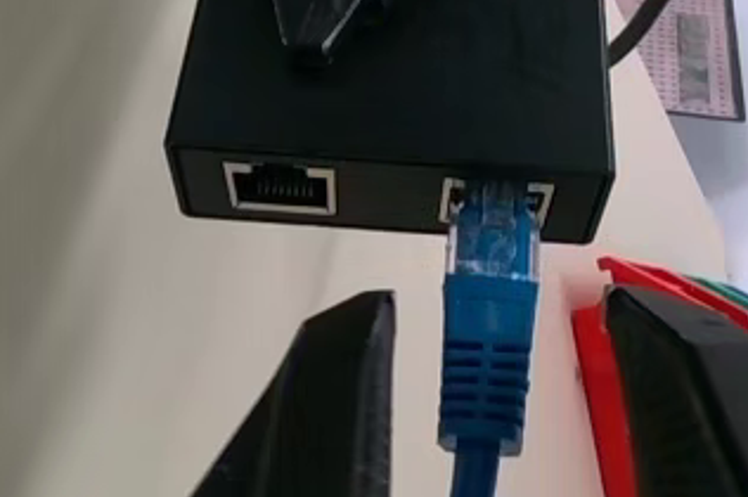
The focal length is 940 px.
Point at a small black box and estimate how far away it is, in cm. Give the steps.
Position in the image: (481, 81)
Edges: (184, 54), (607, 84)
Span in the image = sqrt((607 - 184)**2 + (84 - 54)**2) = 424 px
Real span ~ 5.4 cm
Distance from the camera = focal length * real span / span in the image = 940 * 5.4 / 424 = 12.0 cm
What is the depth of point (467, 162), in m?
0.112
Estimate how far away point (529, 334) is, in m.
0.102
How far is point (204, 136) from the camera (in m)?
0.112
